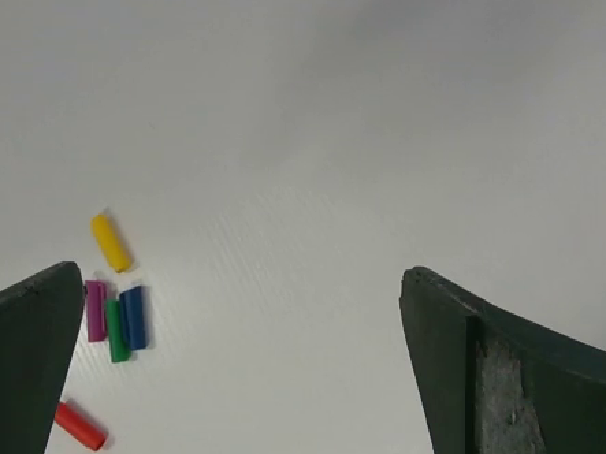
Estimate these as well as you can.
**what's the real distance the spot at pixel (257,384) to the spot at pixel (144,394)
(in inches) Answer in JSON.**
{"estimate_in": 3.1}

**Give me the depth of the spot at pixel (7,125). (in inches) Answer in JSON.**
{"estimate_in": 15.5}

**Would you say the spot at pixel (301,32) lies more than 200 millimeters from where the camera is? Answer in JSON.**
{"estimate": true}

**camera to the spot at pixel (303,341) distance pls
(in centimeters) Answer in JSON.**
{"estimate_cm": 33.0}

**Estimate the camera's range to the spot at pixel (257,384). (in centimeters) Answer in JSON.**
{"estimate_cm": 33.3}

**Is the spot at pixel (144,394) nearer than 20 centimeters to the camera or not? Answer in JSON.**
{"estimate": false}

